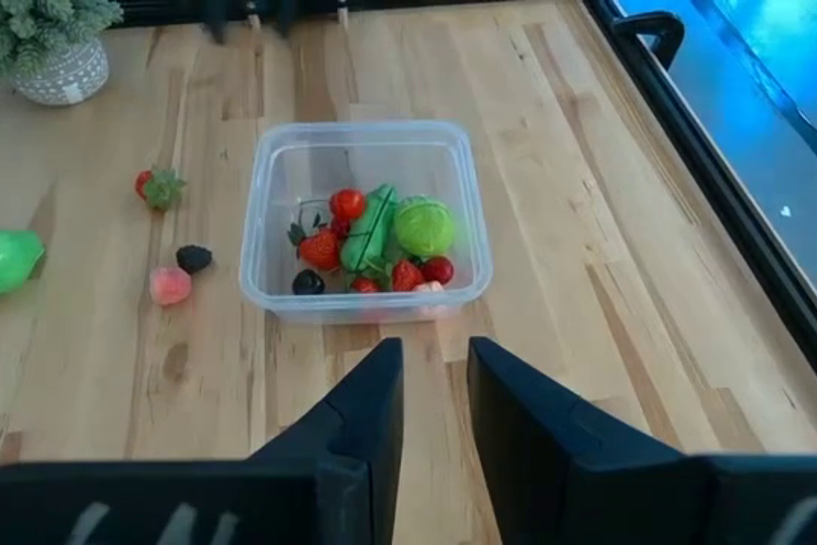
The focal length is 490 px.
Is there more horizontal room between the dark berry at x=192, y=256 and the left edge of the photo than between it and the right edge?
A) no
B) yes
A
Scanning the image left to right, which of the pea pod at x=371, y=229 or the strawberry at x=159, y=186 would the arm reach last?
A) the strawberry
B) the pea pod
B
From the camera's perspective, is 'to the right of the pea pod at x=371, y=229' a wrong description of where the strawberry at x=159, y=186 is?
A) yes
B) no
A
